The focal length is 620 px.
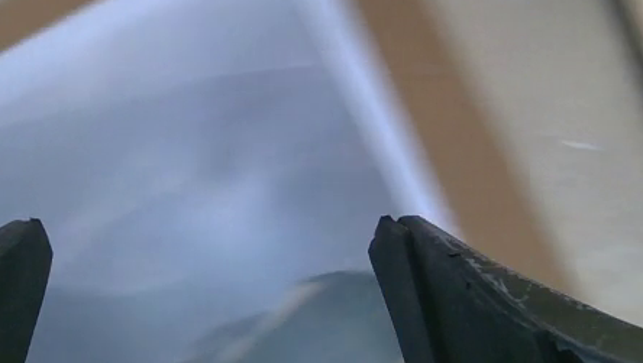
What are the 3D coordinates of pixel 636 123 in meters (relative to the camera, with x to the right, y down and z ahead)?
(0.128, -0.025, 0.270)

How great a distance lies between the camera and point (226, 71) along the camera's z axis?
267 mm

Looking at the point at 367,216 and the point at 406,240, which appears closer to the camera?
the point at 406,240

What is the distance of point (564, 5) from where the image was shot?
26.1cm

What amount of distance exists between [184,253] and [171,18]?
0.349ft

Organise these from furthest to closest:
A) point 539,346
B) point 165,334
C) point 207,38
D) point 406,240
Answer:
point 165,334
point 207,38
point 406,240
point 539,346

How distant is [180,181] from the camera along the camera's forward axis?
0.906 ft

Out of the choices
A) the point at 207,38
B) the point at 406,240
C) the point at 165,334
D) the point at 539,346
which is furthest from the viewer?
the point at 165,334

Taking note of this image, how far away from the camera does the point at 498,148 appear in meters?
0.272

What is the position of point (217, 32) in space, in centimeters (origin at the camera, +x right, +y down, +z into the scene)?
(-4.5, -6.5, 26.4)

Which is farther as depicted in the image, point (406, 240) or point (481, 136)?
point (481, 136)

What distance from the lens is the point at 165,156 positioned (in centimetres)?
27.4

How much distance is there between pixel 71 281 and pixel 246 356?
8.9cm

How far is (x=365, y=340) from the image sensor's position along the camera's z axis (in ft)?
0.946

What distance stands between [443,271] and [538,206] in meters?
0.171

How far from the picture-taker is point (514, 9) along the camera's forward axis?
0.859 ft

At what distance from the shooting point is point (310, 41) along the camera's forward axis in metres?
0.264

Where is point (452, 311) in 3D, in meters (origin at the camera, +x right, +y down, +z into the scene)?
(0.023, 0.023, 0.116)

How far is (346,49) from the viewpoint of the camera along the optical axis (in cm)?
26.4

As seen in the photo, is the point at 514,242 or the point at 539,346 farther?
the point at 514,242

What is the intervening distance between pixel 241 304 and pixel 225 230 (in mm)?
35

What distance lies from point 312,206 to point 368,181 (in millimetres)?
27

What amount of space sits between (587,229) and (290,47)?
0.483 ft
